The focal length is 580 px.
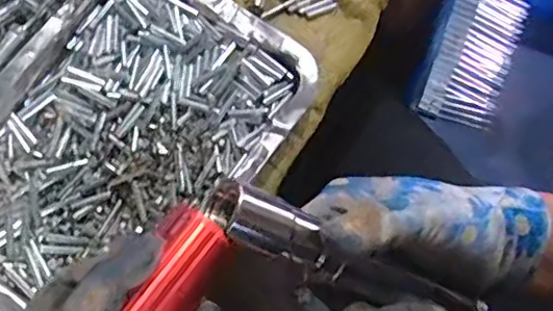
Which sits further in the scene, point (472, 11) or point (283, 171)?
point (472, 11)

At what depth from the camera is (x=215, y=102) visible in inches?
15.78

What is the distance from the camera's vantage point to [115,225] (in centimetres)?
38.6

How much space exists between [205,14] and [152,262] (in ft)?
0.82

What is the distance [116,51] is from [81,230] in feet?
0.42

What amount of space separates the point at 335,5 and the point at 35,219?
0.27 meters

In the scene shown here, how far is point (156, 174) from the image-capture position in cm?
38.5

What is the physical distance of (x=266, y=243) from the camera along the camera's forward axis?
0.834 feet

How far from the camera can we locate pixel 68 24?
0.39 meters

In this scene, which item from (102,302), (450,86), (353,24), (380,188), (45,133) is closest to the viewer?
(102,302)

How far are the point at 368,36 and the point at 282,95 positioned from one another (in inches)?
3.61

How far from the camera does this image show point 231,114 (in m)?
0.40

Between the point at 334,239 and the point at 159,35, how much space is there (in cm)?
22.3

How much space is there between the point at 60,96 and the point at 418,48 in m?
0.58

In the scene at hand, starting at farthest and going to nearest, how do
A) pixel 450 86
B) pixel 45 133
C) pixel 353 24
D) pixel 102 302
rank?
pixel 450 86
pixel 353 24
pixel 45 133
pixel 102 302

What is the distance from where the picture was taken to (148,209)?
381 mm

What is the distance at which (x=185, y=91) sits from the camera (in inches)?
15.85

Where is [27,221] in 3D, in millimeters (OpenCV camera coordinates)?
(-161, 43, 366)

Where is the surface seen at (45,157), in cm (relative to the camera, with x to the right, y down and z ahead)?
(-15.5, 0.2, 37.8)

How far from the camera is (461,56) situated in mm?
957

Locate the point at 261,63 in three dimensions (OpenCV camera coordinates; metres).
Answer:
(-0.011, -0.066, 0.415)

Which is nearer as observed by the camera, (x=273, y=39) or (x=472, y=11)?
(x=273, y=39)

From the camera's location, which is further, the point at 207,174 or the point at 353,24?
the point at 353,24
